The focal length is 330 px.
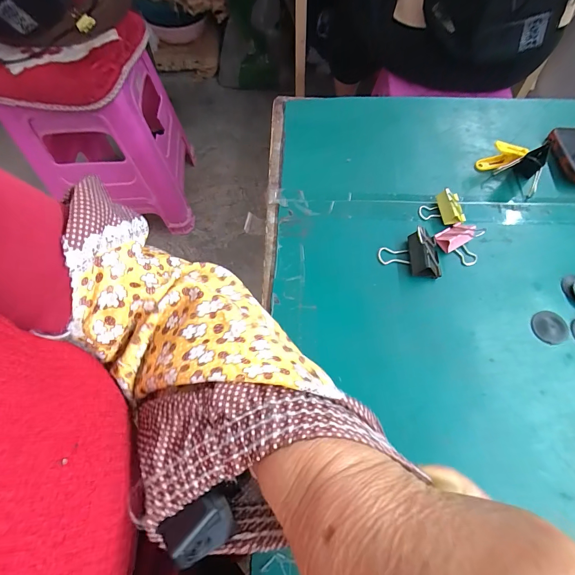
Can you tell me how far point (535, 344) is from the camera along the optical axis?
0.27 metres

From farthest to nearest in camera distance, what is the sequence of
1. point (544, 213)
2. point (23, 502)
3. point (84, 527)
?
point (544, 213), point (84, 527), point (23, 502)

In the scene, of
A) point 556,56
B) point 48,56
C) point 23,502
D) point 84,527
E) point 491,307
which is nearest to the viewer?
point 23,502

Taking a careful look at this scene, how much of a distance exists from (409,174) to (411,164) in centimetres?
1.1

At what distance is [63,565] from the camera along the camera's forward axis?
121 mm

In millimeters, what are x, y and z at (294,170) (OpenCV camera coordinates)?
(7, -128, 356)

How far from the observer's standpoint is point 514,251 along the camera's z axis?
307 millimetres

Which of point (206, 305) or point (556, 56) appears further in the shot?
point (556, 56)

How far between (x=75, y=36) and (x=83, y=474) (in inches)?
33.11

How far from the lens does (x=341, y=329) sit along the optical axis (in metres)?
0.27

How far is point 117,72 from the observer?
0.66m

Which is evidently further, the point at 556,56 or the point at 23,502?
the point at 556,56

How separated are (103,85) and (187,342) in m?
0.75

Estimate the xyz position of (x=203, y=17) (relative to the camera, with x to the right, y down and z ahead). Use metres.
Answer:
(-0.272, -0.877, 1.057)

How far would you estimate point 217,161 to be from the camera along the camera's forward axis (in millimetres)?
1178

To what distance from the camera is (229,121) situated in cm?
120.9

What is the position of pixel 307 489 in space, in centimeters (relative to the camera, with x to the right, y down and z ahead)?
(0.7, 7.4, 11.9)

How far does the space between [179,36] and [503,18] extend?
3.413 feet

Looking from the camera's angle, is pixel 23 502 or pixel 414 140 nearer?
pixel 23 502

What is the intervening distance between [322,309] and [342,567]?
0.20 metres

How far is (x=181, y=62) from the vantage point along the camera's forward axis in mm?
1251

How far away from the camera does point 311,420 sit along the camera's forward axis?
0.14 m

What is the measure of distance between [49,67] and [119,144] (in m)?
0.19
